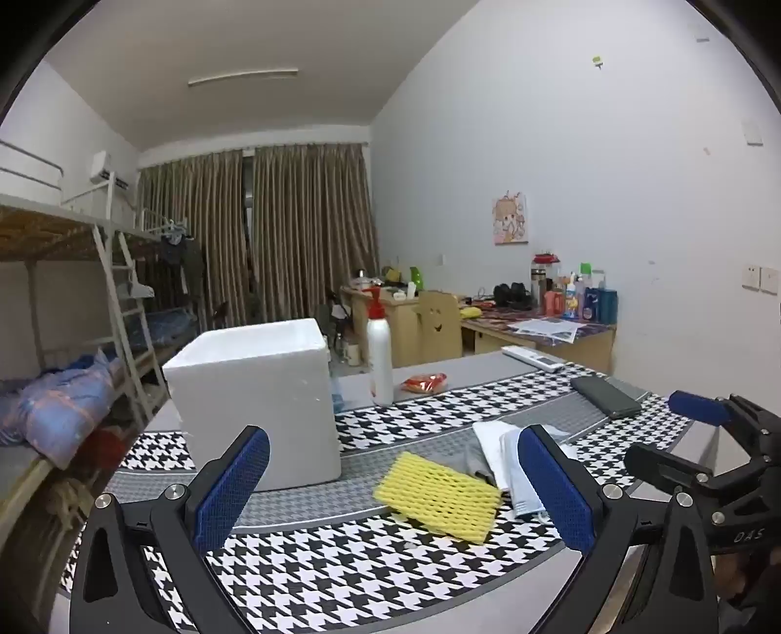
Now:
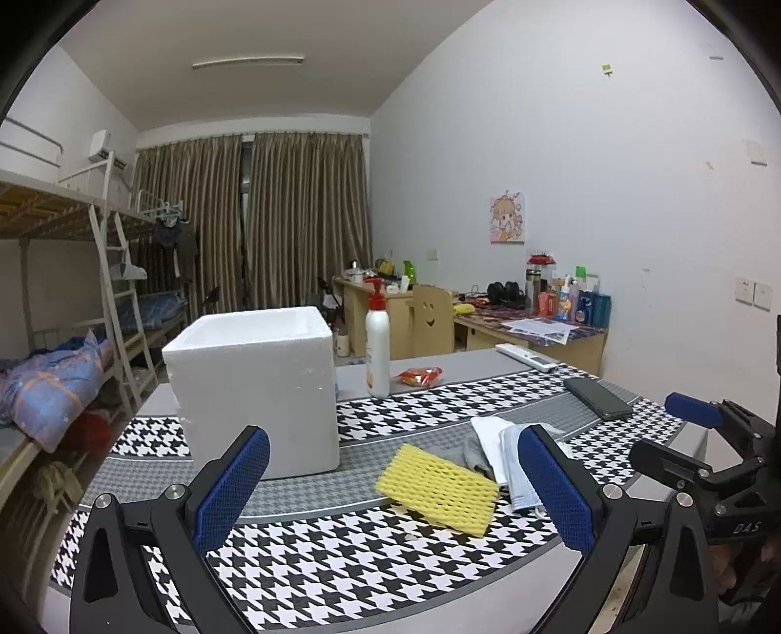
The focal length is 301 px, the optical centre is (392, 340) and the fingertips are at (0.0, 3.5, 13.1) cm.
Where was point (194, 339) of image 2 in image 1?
[194, 355]
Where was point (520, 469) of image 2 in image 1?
[521, 473]
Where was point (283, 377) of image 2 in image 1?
[281, 390]
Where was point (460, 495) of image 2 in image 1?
[460, 502]
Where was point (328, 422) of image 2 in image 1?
[328, 432]
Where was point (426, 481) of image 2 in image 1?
[425, 488]
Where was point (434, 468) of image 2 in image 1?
[434, 476]
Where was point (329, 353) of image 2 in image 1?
[325, 364]
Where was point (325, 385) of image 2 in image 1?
[322, 396]
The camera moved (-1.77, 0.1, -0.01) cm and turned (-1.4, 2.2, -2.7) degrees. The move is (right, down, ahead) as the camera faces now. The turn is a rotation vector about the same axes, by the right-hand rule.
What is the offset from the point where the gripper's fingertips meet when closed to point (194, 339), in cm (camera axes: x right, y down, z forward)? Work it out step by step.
In image 1: (194, 355)
Lens distortion: too large to triangulate
Depth by eye ≈ 27.0 cm
Right of the camera ≈ -21.1 cm
Down from the camera ≈ -0.1 cm
From the fingertips = (right, down, depth) - fingertips = (-21.1, -0.1, 27.0) - (0.0, 3.5, 13.1) = (-21.1, -3.6, 13.9) cm
Between the fingers? no
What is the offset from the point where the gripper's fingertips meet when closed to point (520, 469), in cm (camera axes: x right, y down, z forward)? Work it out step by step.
In image 1: (521, 473)
Lens distortion: large, but it has little effect on this depth
Corrected for the turn = (521, 473) rotated by (1.4, -2.2, 2.7) degrees = (500, 468)
Parallax in x = 500 - 520 = -20 px
Pixels from centre = 500 - 392 = 108 px
Depth = (focal length * move right - pixels from centre * move ahead) / parallax = (301 * (-1.77) - 108 * (-0.01)) / (-20) = (-532.77 - (-1.08)) / (-20) = -531.69 / (-20) = 26.6 cm
Right of the camera ≈ 12.9 cm
Down from the camera ≈ 13.1 cm
From the fingertips = (right, down, depth) - fingertips = (12.9, 13.1, 26.6) - (0.0, 3.5, 13.1) = (12.9, 9.6, 13.5) cm
Between the fingers? no
